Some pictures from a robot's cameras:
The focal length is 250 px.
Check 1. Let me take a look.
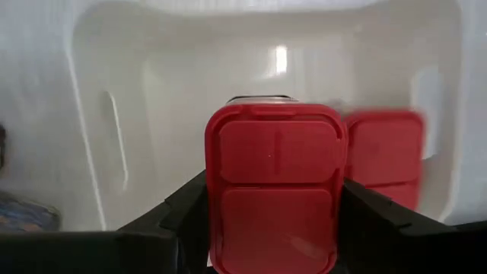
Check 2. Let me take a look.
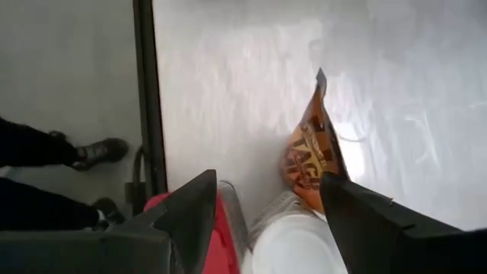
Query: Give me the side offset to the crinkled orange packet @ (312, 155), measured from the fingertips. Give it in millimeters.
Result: 26mm to the right.
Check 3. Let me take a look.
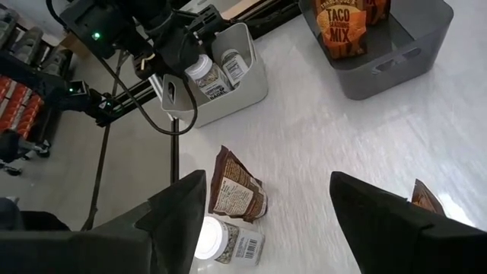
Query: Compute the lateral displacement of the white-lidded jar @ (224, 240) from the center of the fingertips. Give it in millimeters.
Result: 34mm to the left.
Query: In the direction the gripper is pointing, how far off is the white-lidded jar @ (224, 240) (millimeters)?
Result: 112mm.
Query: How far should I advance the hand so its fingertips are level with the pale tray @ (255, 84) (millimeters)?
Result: 332mm.
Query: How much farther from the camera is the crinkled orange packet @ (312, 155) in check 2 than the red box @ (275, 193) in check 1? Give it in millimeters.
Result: 55mm.
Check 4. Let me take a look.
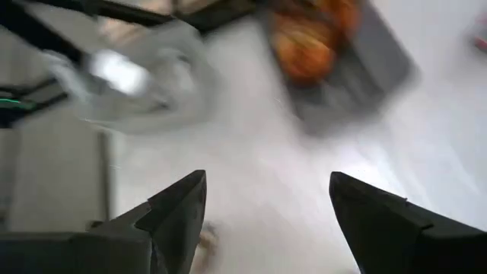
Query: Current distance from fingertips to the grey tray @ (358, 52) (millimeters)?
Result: 326mm.
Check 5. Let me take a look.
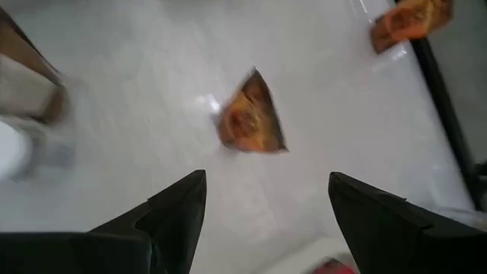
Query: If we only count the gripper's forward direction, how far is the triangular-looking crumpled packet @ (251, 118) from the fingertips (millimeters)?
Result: 152mm.
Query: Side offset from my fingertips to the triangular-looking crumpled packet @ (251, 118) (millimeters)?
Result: 6mm to the left.
